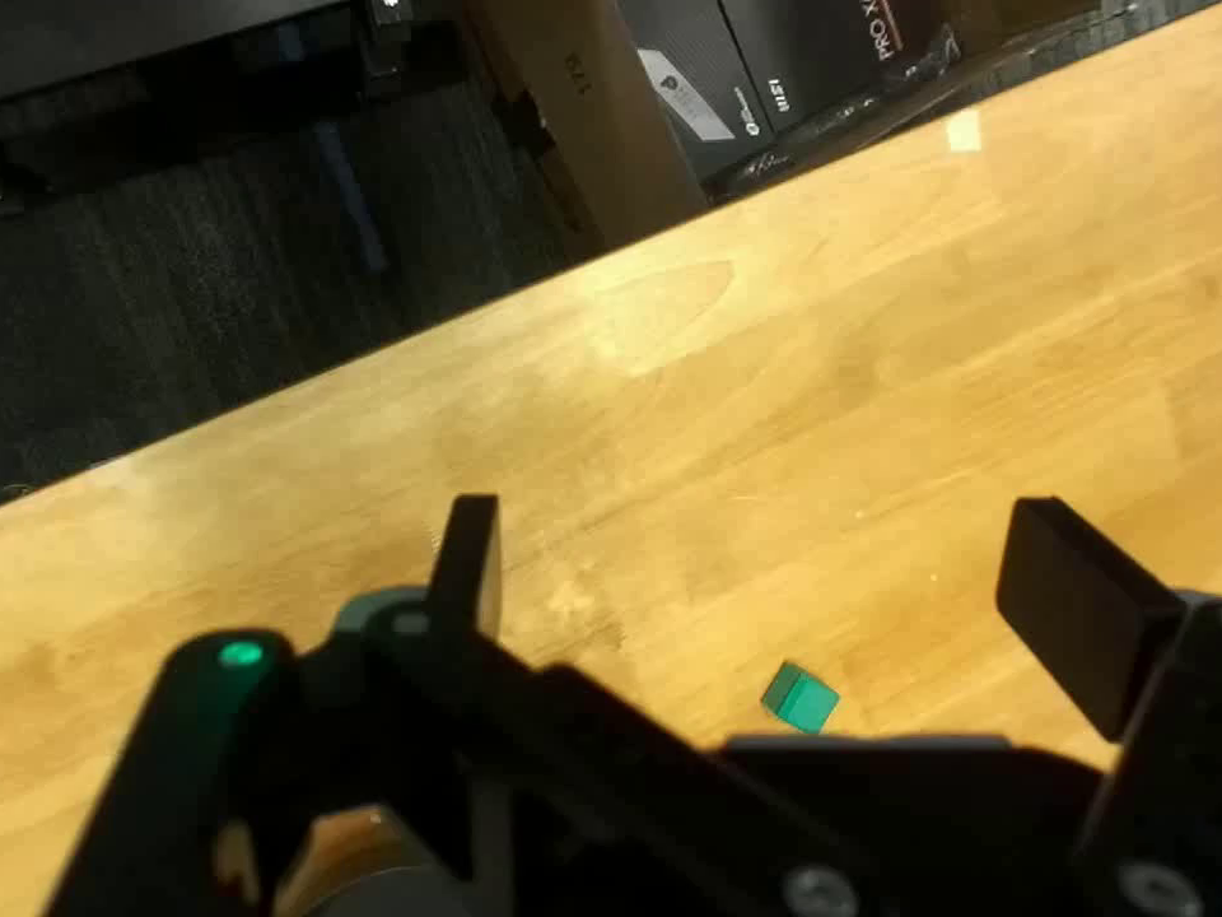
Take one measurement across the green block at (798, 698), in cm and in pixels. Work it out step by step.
Actual size ≈ 4.5 cm
Endpoints: (771, 680), (828, 719)
Size in pixels = √((828 - 771)² + (719 - 680)²) = 69 px
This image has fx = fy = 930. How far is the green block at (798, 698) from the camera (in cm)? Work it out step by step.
Distance from the camera = focal length · actual size / size in pixels = 930 · 4.5 / 69 = 60.7 cm
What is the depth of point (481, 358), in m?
0.53
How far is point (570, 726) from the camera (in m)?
0.09
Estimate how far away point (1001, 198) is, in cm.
59.6
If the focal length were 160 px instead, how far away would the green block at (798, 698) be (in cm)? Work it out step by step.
Distance from the camera = focal length · actual size / size in pixels = 160 · 4.5 / 69 = 10.4 cm
